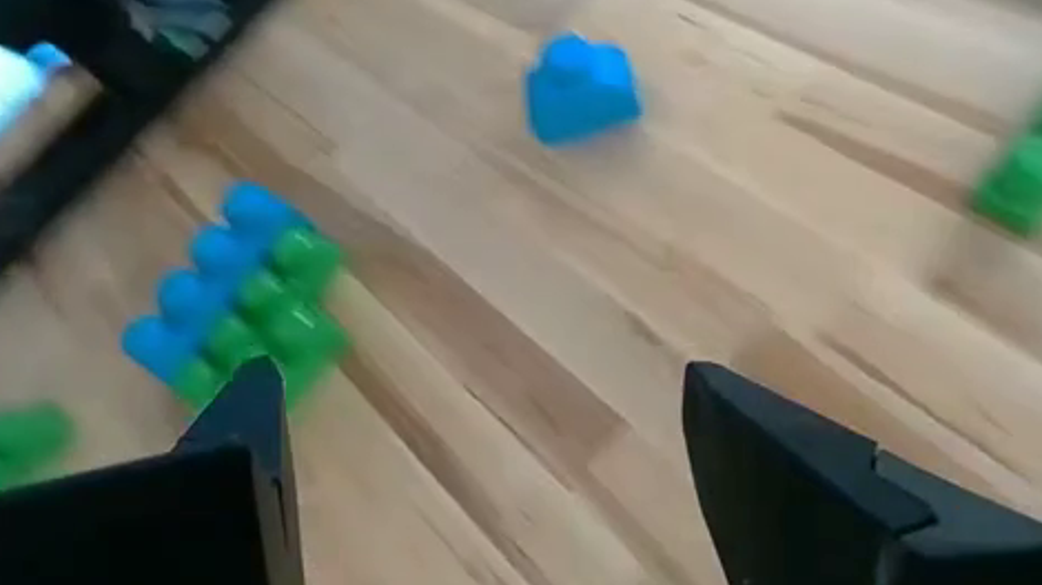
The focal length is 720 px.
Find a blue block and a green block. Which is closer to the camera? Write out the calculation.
Blue block: at (584, 100), depth ≈ 40.6 cm
Green block: at (1018, 196), depth ≈ 31.0 cm
Depths: 31.0 < 40.6
Answer: green block
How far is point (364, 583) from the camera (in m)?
0.364
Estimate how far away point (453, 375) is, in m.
0.396
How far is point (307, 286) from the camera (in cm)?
43.1
